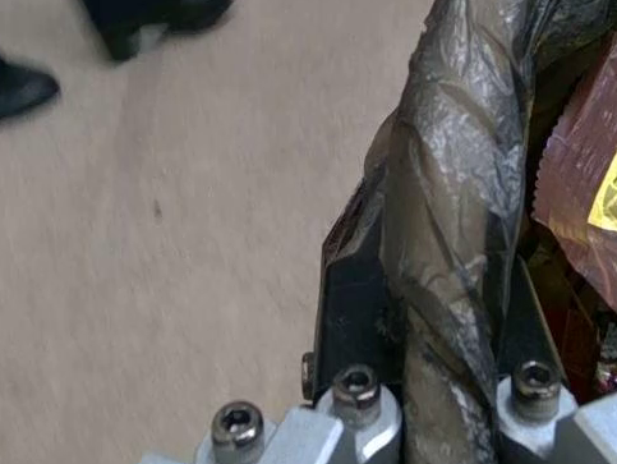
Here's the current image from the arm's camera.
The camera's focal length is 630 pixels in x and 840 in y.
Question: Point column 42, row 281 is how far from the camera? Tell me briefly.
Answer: Point column 42, row 281 is at a depth of 702 mm.

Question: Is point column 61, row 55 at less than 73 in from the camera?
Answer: Yes.

